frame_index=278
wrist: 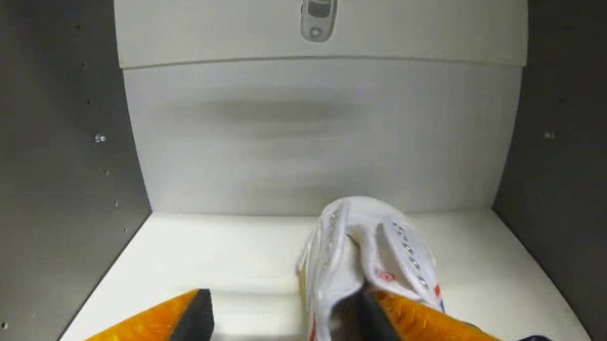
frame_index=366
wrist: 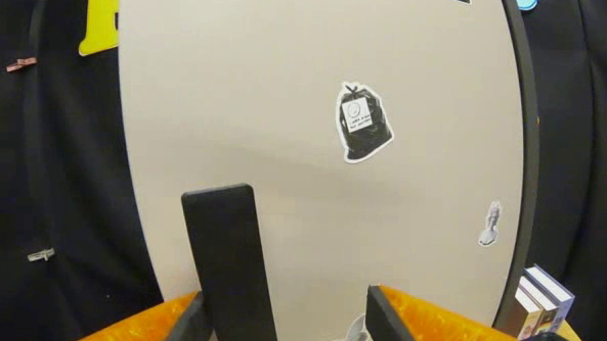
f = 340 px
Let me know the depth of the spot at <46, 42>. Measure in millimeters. 729
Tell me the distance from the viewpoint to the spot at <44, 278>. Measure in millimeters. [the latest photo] 722
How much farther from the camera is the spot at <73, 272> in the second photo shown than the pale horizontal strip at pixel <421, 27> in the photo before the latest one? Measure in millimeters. 577
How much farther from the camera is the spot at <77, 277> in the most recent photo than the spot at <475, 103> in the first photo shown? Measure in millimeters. 554
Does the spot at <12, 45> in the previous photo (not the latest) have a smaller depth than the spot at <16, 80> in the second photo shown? yes
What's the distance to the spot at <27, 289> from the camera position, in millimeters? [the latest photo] 660
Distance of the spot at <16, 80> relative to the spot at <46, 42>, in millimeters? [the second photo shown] 166
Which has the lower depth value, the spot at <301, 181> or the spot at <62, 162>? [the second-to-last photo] spot at <62, 162>
